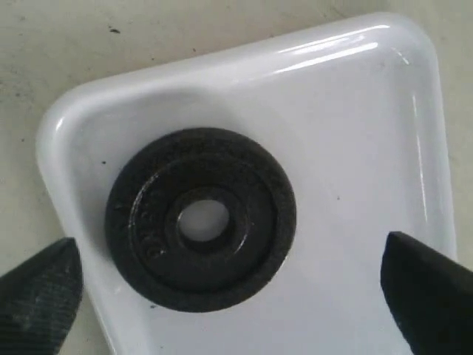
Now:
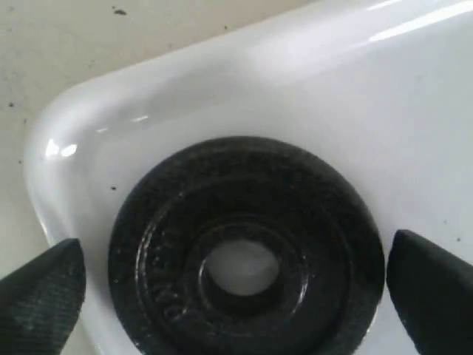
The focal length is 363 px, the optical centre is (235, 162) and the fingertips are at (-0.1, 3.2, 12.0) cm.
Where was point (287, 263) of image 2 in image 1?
[238, 215]
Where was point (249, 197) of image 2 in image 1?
[212, 169]
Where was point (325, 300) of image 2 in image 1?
[260, 239]
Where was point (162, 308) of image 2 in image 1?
[145, 249]
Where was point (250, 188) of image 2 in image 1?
[213, 162]
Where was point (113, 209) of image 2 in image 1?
[104, 178]
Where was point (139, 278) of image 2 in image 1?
[131, 227]
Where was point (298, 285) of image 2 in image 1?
[244, 230]
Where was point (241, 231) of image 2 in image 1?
[207, 193]
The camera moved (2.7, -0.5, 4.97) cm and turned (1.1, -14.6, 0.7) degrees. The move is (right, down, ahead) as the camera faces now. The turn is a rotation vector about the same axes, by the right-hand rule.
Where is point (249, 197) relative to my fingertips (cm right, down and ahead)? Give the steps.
Same point in image 1: (212, 169)
Lens distortion: small
Corrected for the turn = (212, 169) rotated by (-1.1, 14.6, -0.7) degrees = (306, 176)
Disparity in x = 306 - 249 = 57 px
Pixels from centre = 306 - 235 = 71 px
Depth = (focal length * move right - pixels from centre * move ahead) / disparity = (363 * 2.7 - 71 * 4.97) / 57 = (980.1 - 352.87) / 57 = 627.23 / 57 = 11.0 cm
Right of the camera = (x - centre x) * depth / focal length = (249 - 235) * 11.0 / 363 = 0.4 cm
Down from the camera = (y - centre y) * depth / focal length = (197 - 162) * 11.0 / 363 = 1.1 cm
From the fingertips = (right, down, depth) - fingertips = (0.4, 1.1, 11.0) - (-0.1, 3.2, 12.0) = (0.5, -2.1, -1.0) cm
Would the fingertips close on that exact spot? no
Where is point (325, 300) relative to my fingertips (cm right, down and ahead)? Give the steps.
Same point in image 1: (260, 239)
Lens distortion: small
Corrected for the turn = (260, 239) rotated by (-1.1, 14.6, -0.7) degrees = (358, 250)
Disparity in y = 250 - 300 = -50 px
Pixels from centre = 250 - 162 = 88 px
Depth = (focal length * move down - pixels from centre * move ahead) / disparity = (363 * (-0.5) - 88 * 4.97) / (-50) = (-181.5 - 437.36) / (-50) = -618.86 / (-50) = 12.4 cm
Right of the camera = (x - centre x) * depth / focal length = (325 - 235) * 12.4 / 363 = 3.1 cm
Down from the camera = (y - centre y) * depth / focal length = (300 - 162) * 12.4 / 363 = 4.7 cm
From the fingertips = (right, down, depth) - fingertips = (3.1, 4.7, 12.4) - (-0.1, 3.2, 12.0) = (3.2, 1.5, 0.4) cm
Would the fingertips close on that exact spot? maybe
